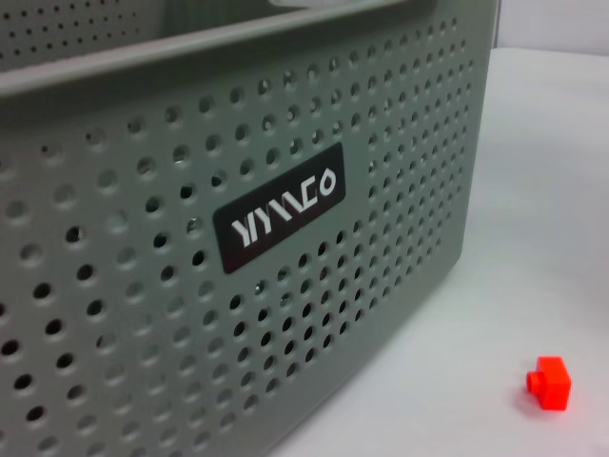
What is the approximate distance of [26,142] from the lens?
117mm

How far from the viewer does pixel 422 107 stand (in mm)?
231

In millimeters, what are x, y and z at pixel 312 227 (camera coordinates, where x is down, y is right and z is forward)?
(-2, 5, 193)

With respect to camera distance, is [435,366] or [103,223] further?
[435,366]

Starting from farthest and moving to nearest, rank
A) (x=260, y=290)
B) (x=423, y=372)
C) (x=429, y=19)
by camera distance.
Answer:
(x=423, y=372) > (x=429, y=19) > (x=260, y=290)

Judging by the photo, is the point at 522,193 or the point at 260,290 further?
the point at 522,193

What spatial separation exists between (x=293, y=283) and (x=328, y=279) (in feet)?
0.066

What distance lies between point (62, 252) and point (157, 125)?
3.6 centimetres

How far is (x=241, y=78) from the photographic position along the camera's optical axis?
15.0cm

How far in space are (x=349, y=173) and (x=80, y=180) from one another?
9.9 centimetres

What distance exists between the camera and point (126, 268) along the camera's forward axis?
14.3 centimetres

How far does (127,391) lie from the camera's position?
0.507 feet

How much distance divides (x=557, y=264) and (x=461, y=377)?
11.7 cm

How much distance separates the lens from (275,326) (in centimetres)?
19.3

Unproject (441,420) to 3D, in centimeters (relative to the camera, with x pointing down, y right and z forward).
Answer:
(7.6, 5.8, 23.6)

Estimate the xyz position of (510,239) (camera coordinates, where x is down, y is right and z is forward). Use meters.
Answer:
(0.004, 0.131, 0.360)

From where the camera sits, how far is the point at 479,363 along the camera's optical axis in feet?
0.867

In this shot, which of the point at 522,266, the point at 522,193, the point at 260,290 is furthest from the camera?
the point at 522,193

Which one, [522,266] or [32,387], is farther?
[522,266]

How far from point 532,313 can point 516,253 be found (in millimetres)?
59

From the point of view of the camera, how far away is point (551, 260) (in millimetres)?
337

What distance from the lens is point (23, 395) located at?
0.132 meters
